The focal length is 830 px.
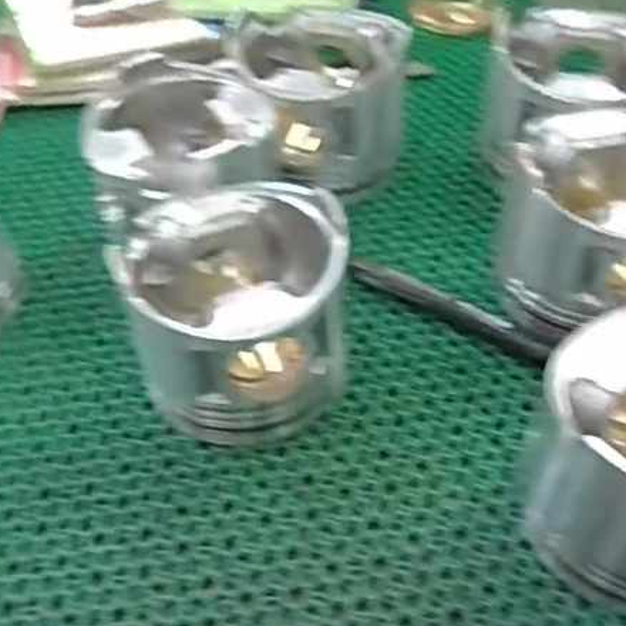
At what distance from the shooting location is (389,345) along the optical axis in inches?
19.08

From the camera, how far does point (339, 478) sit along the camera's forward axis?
0.421 m

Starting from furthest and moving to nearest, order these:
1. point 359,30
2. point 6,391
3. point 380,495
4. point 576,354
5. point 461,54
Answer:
point 461,54
point 359,30
point 6,391
point 380,495
point 576,354

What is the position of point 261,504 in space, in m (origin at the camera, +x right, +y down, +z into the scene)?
(-0.026, 0.097, 0.413)

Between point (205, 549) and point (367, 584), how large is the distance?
0.264 feet

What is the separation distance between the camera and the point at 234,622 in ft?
1.214

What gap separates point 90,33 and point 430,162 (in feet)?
0.962

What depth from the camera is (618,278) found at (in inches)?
17.71

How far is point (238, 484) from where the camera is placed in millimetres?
422

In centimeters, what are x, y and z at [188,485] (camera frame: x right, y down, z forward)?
(-6.4, 9.0, 42.2)

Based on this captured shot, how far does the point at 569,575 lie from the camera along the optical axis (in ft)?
1.253

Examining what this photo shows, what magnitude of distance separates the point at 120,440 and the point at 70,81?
33.9 cm

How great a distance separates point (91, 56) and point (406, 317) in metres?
0.348

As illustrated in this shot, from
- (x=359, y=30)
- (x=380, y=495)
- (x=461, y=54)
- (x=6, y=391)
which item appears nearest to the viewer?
(x=380, y=495)

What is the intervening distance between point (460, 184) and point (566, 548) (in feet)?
0.930

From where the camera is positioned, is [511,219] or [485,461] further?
[511,219]

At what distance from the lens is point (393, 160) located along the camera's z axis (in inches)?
23.14

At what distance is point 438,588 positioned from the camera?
378 mm

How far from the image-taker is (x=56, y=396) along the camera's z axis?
0.467 metres

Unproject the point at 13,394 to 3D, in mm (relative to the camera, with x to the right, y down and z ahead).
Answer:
(-169, 47, 467)

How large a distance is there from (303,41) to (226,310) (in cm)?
26.2

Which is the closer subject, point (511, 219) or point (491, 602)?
point (491, 602)
